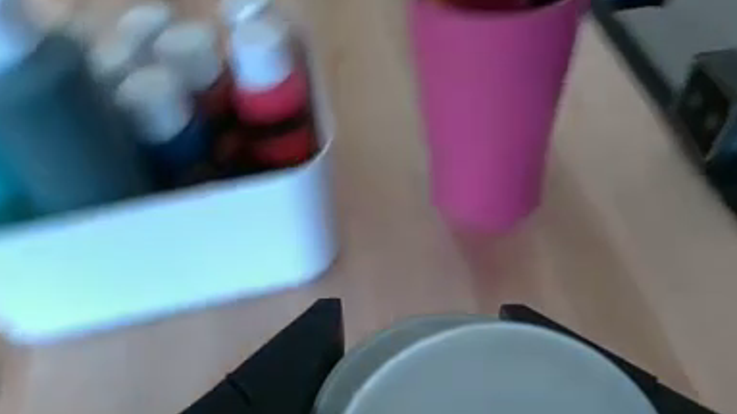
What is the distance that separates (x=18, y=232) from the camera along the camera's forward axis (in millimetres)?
250

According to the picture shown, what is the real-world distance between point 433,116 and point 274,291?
118mm

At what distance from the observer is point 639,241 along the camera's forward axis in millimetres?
315

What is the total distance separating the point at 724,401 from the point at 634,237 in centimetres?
9.0

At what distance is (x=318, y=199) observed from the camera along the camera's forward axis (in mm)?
273

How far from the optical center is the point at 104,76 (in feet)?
0.93

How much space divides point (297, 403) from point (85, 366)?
0.27 m

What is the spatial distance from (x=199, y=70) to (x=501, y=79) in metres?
0.14

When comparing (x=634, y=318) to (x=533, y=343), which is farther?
(x=634, y=318)

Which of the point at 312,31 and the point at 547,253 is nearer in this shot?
the point at 547,253

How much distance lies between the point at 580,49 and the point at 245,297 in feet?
0.92

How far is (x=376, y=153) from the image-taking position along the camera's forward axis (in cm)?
37.9

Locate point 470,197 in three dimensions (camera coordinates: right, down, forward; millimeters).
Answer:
(52, -5, 318)

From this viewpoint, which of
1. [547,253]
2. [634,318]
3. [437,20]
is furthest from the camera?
[547,253]

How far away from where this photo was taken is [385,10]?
487 mm

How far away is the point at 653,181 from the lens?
0.34 m

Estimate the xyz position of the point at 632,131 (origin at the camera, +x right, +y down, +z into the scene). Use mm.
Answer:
(155, -44, 368)

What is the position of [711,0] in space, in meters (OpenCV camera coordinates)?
(1.035, -0.623, 1.888)

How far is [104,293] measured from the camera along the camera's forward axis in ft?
0.96

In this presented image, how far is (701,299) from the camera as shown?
0.29 metres

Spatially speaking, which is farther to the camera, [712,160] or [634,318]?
[712,160]

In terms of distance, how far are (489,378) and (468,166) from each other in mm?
240

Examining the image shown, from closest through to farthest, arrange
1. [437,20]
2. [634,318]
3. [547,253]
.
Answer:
1. [437,20]
2. [634,318]
3. [547,253]
